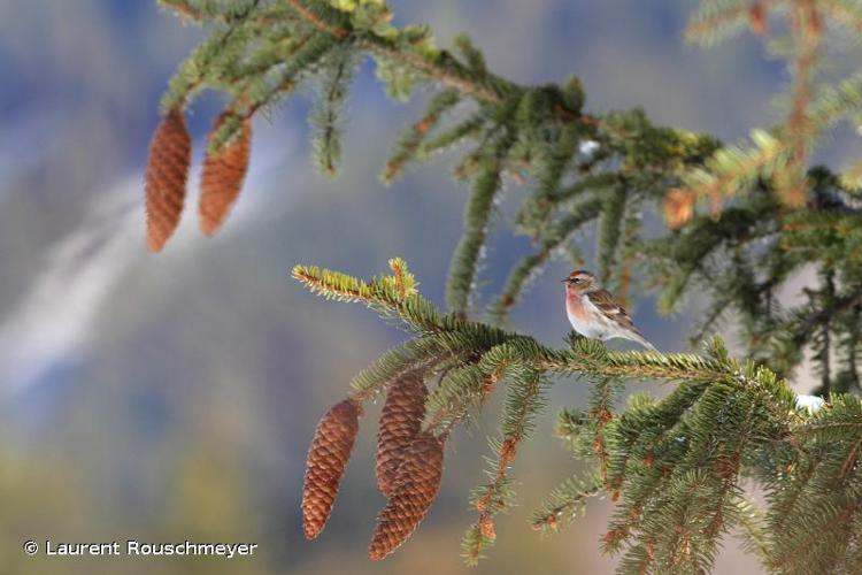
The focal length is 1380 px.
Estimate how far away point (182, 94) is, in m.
1.22
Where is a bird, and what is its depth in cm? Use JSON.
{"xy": [598, 311], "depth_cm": 137.4}
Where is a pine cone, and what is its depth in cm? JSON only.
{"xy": [167, 177], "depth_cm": 117.2}
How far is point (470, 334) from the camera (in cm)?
100.0
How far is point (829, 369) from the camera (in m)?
1.48
